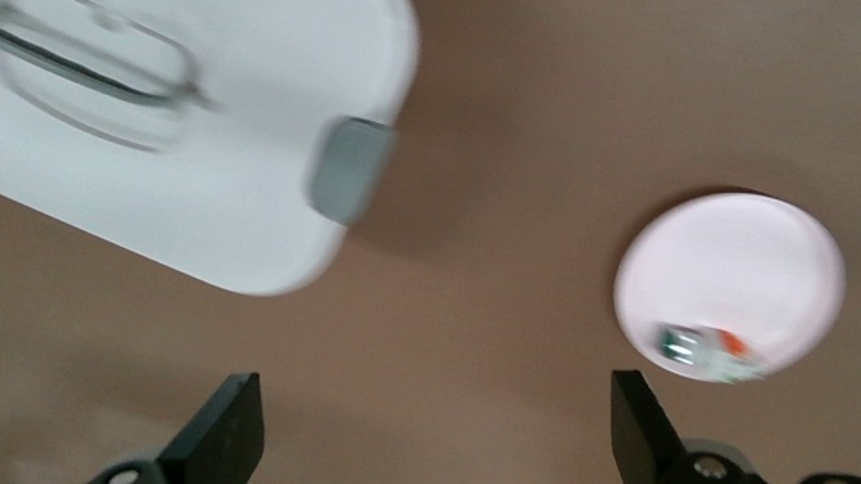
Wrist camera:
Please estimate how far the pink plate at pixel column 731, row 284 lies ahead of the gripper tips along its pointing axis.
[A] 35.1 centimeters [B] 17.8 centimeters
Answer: A
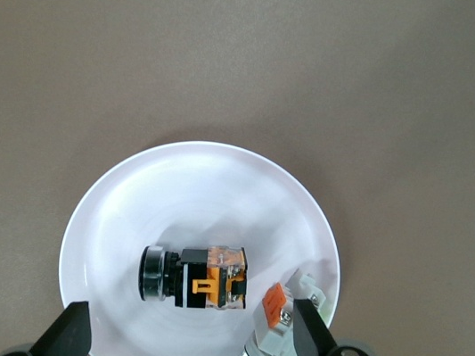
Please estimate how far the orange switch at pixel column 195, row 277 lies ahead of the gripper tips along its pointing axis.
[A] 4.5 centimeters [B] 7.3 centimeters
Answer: A
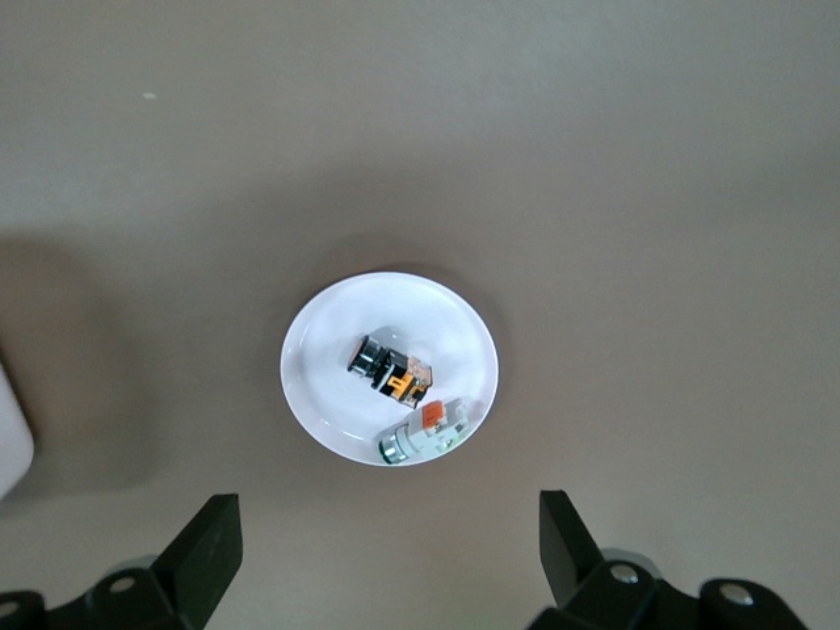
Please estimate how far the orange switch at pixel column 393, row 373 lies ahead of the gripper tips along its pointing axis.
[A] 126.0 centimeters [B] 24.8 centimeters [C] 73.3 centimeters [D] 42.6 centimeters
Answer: B
